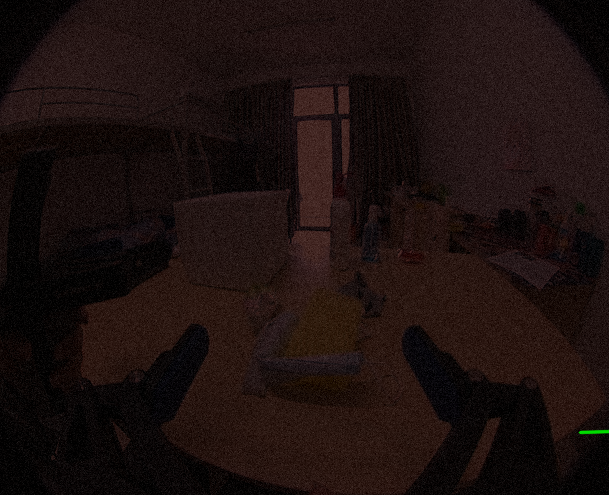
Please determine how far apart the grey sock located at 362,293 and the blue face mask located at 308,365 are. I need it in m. About 0.177 metres.
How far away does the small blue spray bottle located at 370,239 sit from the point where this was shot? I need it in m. About 0.510 metres.
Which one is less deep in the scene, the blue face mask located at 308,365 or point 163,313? The blue face mask located at 308,365.
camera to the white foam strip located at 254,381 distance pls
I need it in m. About 0.200 metres.
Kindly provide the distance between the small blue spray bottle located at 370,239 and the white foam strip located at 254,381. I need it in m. About 0.401 metres.
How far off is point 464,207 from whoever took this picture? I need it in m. About 1.647 metres.
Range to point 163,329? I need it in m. About 0.280 metres.
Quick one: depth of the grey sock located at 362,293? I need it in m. About 0.324 metres.
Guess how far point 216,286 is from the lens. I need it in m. About 0.406 metres.
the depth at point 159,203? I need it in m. About 2.587 metres.
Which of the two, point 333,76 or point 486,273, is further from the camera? Point 333,76.
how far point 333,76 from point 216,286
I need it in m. About 4.087 metres.
